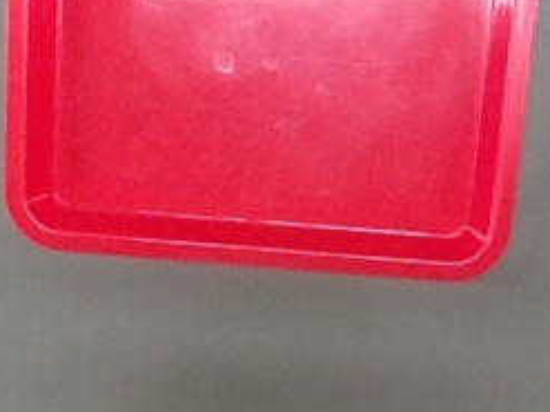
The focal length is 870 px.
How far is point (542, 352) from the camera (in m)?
0.61
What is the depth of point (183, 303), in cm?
60.4
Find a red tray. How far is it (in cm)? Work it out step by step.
Position in the image: (270, 41)
Edges: (10, 35), (527, 74)
Apparent size = √((527 - 10)² + (74 - 35)²) = 518 px
Real size ≈ 33.0 cm
Depth = focal length × real size / apparent size = 870 × 33.0 / 518 = 55.4 cm
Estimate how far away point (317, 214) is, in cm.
59.1
